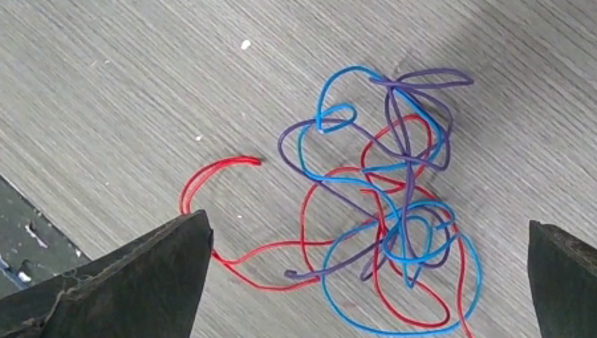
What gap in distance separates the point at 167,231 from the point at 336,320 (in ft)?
0.699

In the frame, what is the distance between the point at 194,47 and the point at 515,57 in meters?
0.167

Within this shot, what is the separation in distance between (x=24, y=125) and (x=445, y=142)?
10.61 inches

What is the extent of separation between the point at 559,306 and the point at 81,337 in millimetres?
93

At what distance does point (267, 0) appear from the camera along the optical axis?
289 mm

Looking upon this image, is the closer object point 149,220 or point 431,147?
point 431,147

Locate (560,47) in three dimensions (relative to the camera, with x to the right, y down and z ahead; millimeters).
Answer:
(113, -53, 234)

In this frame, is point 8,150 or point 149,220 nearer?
point 149,220

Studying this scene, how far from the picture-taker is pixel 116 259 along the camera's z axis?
0.116 metres

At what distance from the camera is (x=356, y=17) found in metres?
0.271

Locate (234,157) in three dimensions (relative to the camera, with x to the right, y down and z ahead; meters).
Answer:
(-0.034, -0.007, 0.325)

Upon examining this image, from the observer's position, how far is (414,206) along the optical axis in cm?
28.2

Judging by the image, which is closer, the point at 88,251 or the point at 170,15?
the point at 170,15

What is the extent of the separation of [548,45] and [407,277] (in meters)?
0.134

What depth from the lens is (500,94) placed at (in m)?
0.251

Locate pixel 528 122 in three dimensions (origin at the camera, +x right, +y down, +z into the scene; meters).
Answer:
(0.105, -0.021, 0.249)

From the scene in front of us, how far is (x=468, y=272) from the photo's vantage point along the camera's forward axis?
0.928ft

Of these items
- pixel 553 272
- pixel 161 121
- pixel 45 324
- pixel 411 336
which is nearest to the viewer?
pixel 45 324

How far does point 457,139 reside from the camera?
0.873 ft

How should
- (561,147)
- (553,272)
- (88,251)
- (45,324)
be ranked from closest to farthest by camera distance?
(45,324), (553,272), (561,147), (88,251)

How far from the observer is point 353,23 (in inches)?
10.72

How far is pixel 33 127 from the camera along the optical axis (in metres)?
0.384

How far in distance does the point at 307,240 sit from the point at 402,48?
0.119 metres
